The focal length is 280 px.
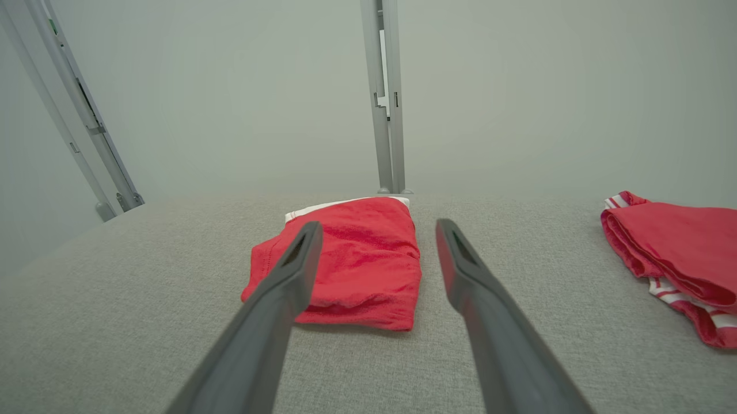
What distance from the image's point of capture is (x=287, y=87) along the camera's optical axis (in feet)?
2.551

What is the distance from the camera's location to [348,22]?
2.192ft

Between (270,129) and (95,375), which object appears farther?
(270,129)

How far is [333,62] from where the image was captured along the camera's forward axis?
0.719 m

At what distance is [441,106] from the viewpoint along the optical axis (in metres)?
0.690

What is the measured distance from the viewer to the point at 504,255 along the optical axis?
12.17 inches

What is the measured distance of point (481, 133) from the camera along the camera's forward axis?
2.287 ft

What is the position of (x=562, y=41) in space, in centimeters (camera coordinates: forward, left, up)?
(57.1, -40.0, 34.1)

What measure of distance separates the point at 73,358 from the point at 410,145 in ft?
2.323

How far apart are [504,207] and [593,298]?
0.590ft

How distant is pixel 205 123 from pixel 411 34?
0.679 m

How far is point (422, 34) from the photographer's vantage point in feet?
2.068

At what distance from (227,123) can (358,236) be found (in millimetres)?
771

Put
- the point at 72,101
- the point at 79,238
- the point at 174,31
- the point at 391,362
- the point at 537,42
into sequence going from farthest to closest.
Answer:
the point at 72,101 > the point at 174,31 > the point at 537,42 > the point at 79,238 > the point at 391,362

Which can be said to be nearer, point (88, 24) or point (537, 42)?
point (537, 42)

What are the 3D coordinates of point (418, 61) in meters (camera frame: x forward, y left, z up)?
(0.658, -0.118, 0.336)

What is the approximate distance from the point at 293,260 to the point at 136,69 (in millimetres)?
1144

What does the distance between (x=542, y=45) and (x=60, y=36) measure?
56.69 inches

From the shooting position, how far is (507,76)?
2.053 feet

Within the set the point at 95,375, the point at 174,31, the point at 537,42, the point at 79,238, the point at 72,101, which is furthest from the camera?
the point at 72,101

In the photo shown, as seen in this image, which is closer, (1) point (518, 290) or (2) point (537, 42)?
(1) point (518, 290)

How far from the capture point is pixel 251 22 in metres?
0.720

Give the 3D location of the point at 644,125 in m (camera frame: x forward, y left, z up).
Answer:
(0.602, -0.606, 0.179)
